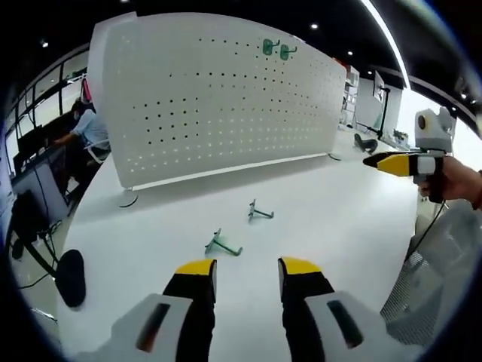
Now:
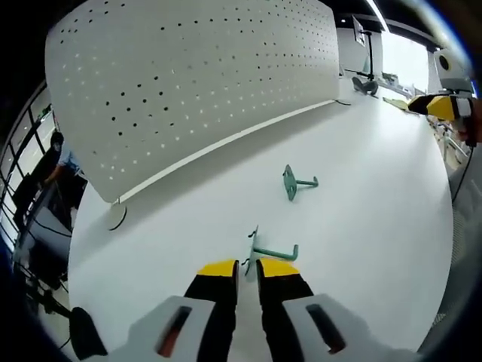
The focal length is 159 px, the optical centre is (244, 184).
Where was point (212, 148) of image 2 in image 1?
[211, 173]
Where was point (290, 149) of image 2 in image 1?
[266, 188]
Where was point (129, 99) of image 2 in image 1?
[162, 120]
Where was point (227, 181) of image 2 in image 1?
[214, 199]
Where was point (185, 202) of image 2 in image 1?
[182, 204]
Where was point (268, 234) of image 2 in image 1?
[227, 237]
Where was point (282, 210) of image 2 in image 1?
[241, 227]
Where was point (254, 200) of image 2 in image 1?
[226, 215]
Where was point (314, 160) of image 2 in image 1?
[280, 200]
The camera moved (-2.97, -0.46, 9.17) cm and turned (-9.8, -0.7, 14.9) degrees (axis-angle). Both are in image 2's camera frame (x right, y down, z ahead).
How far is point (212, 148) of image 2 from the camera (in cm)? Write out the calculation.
In image 1: (211, 173)
Lens distortion: small
Corrected for the turn = (211, 173) rotated by (9.8, 0.7, -14.9) degrees = (207, 154)
Shift in y = 154 - 148 = 6 px, too small to triangulate
Depth ~ 28.0 cm
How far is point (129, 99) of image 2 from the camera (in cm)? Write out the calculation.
In image 1: (162, 120)
Lens distortion: too large to triangulate
Depth ~ 15.1 cm
